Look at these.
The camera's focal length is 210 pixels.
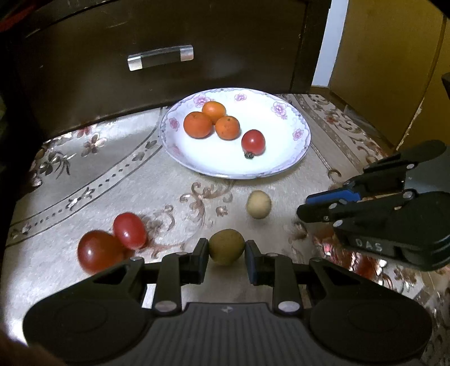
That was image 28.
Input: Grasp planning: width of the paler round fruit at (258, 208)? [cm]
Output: 2.2
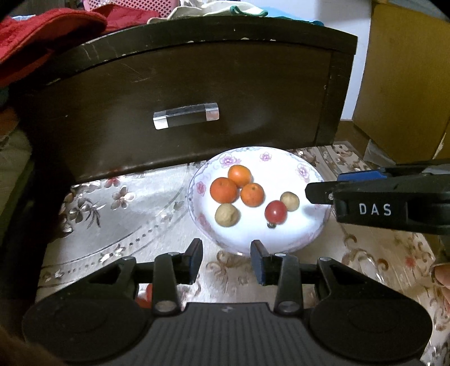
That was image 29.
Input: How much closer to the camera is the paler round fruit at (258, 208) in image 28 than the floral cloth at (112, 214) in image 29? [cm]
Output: 10.2
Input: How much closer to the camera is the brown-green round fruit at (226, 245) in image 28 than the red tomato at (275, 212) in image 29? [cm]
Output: 9.7
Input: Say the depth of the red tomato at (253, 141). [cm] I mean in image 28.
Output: 22.2
